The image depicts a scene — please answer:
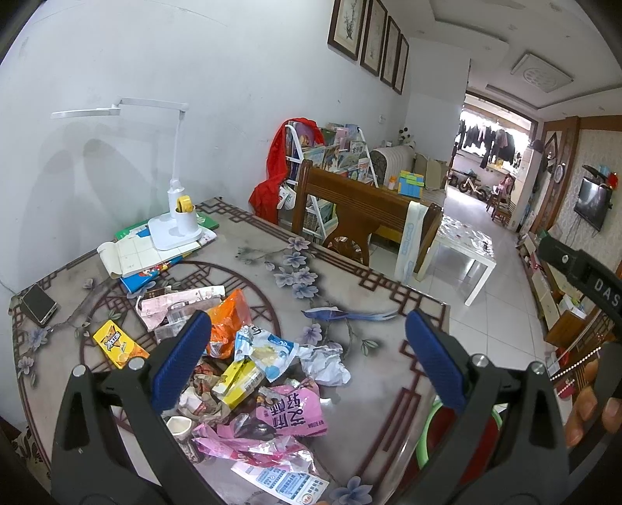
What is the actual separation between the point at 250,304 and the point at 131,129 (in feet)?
1.983

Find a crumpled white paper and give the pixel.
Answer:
(327, 363)

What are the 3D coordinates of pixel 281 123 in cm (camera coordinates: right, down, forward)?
(-13.5, -57.8, 104.3)

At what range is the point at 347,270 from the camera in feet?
1.979

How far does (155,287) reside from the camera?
1.494ft

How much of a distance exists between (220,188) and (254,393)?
810 mm

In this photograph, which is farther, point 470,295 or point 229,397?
point 470,295

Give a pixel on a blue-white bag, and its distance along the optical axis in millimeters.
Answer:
[266, 346], 315 millimeters

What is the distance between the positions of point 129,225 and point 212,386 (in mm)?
628

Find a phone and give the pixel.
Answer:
(39, 304)

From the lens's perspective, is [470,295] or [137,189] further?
[470,295]

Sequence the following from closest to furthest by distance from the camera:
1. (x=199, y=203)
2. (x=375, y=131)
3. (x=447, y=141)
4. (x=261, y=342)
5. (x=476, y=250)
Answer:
1. (x=261, y=342)
2. (x=199, y=203)
3. (x=476, y=250)
4. (x=375, y=131)
5. (x=447, y=141)

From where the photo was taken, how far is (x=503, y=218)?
11.490 ft

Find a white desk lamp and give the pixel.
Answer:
[177, 218]

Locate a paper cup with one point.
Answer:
[180,426]

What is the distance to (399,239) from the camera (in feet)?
6.341

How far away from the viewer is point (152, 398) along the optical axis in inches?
2.19

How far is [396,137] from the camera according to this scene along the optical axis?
2.940 metres

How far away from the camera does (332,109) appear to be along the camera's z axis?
135.6 centimetres

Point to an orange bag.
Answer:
(229, 315)

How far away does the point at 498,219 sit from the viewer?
3616mm

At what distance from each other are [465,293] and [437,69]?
9.381ft

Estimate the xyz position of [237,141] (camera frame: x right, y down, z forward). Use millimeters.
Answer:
(-292, -417, 877)
